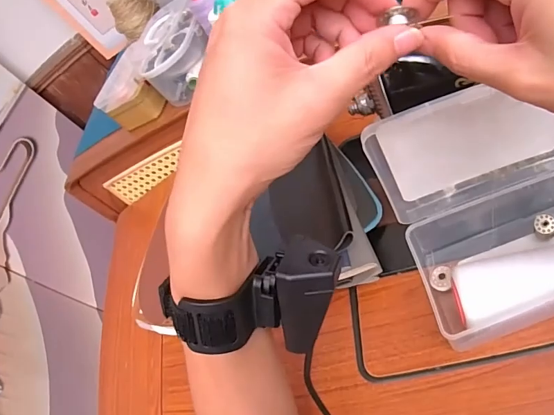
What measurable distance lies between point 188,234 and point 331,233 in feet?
0.64

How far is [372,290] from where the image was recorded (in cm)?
39.4

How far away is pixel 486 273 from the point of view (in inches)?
11.50

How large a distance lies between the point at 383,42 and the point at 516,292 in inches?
8.65

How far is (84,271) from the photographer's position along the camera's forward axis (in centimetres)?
102.0

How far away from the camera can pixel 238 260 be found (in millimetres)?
214

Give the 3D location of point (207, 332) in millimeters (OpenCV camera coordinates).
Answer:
(-37, 62, 210)

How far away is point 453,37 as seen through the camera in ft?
0.54

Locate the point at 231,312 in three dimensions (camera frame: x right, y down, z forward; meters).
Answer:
(-0.024, 0.053, 0.213)

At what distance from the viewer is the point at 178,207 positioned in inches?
7.38

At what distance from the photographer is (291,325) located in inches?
9.42

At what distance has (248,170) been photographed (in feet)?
0.58

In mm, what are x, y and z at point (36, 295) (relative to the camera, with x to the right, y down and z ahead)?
(-611, 174, 929)

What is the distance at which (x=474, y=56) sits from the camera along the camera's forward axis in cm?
15.9
